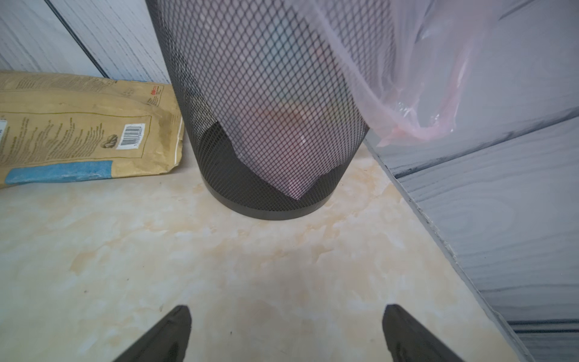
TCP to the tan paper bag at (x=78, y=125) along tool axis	6.5 inches
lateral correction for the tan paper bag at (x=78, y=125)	left
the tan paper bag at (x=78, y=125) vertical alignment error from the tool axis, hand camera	1.8 inches up
